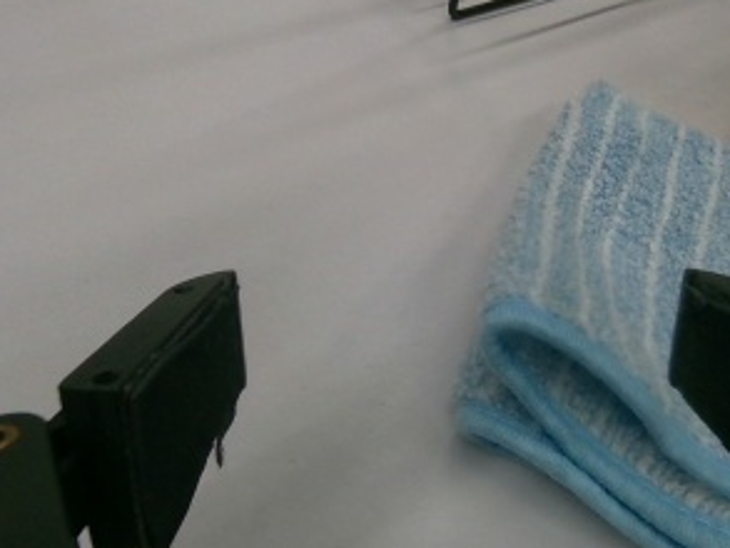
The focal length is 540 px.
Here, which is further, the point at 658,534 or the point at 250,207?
the point at 250,207

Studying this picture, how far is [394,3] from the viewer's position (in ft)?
0.877

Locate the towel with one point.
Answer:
(619,342)

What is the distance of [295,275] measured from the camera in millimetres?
174

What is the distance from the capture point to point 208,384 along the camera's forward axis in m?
0.082

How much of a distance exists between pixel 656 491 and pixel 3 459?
142 millimetres

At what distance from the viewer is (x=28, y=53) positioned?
225 mm

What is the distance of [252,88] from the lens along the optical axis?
0.223 metres

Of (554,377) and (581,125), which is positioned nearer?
(554,377)

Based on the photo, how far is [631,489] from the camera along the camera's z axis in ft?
0.444

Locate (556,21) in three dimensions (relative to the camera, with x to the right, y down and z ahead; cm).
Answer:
(9.9, -13.1, 27.1)

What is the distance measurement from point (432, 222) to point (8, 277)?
0.133 metres

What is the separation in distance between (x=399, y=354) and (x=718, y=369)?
0.092m

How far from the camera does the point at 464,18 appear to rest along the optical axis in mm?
265

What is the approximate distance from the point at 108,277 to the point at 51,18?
144mm

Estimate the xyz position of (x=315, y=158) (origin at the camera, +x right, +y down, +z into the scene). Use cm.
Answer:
(-1.8, -4.3, 20.3)

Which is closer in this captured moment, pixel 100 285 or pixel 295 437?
pixel 295 437

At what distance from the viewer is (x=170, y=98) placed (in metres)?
0.216
